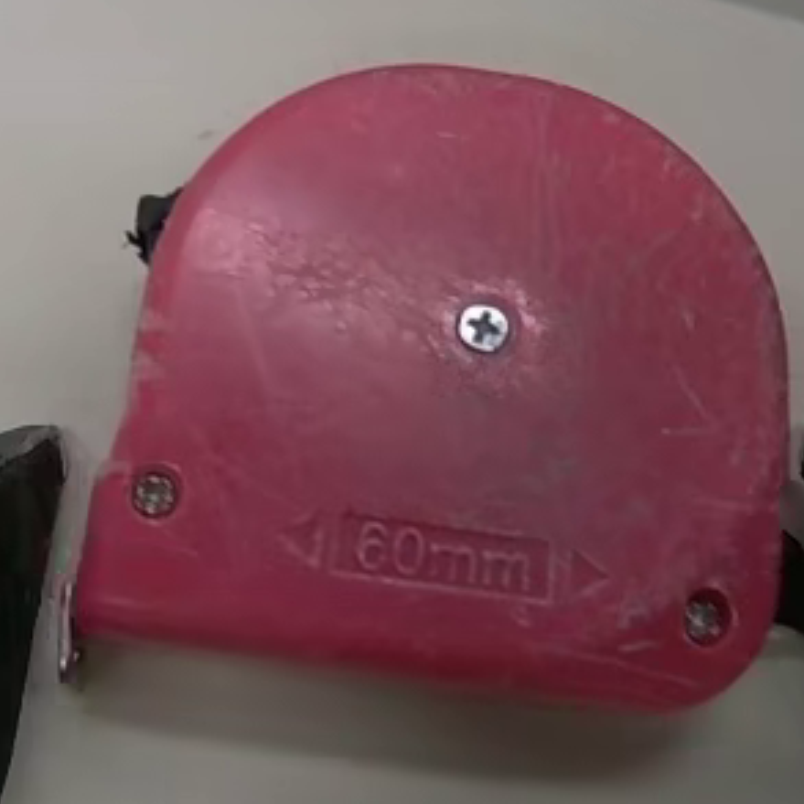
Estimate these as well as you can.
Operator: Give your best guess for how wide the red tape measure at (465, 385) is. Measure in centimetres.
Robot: Around 5.3 cm across.
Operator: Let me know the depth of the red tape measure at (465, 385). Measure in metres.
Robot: That's 0.084 m.
